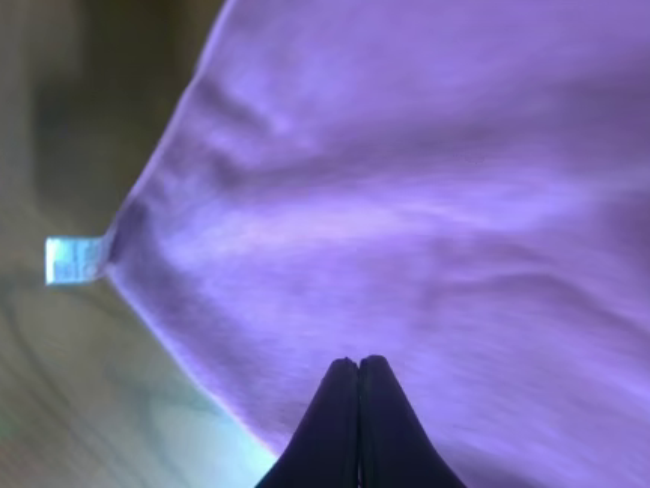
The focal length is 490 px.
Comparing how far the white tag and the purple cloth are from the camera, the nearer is the purple cloth.
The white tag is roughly 0.9in across.
